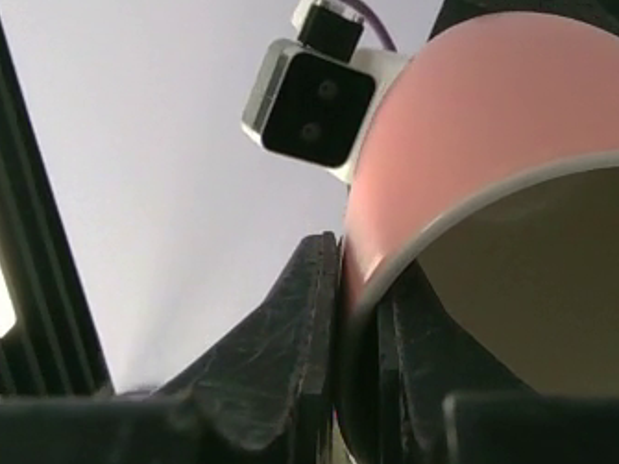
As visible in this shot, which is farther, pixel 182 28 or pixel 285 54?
pixel 182 28

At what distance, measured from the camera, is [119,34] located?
0.871 m

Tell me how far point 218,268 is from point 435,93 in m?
0.862

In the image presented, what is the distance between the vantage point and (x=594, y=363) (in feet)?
0.541

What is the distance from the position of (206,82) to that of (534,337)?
2.468 ft

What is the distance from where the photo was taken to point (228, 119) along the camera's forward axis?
0.897 meters

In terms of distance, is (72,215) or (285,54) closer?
(285,54)

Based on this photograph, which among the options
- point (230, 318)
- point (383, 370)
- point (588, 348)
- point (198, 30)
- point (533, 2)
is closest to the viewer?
point (383, 370)

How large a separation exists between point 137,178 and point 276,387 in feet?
2.942

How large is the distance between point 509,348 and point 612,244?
1.26 inches

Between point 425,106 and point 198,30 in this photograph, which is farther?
point 198,30

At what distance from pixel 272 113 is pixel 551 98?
0.675 ft

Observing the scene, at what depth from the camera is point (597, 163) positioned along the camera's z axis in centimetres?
10.2

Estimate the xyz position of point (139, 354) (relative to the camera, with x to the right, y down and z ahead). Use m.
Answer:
(-0.215, 0.154, 1.067)

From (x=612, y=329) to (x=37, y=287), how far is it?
130.03 inches

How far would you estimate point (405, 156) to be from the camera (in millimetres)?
127

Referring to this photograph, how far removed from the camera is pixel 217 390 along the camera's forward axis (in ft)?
0.268

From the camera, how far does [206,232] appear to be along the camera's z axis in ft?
3.176

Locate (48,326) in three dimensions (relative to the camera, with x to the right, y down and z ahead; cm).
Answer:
(-103.2, 36.7, 333.3)

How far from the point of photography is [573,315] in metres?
0.171

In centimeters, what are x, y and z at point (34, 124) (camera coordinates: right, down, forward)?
(-31.5, -12.5, 94.0)

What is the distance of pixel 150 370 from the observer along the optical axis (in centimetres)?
107.7

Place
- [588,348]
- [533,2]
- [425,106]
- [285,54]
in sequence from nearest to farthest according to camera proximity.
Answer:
[425,106] → [588,348] → [533,2] → [285,54]
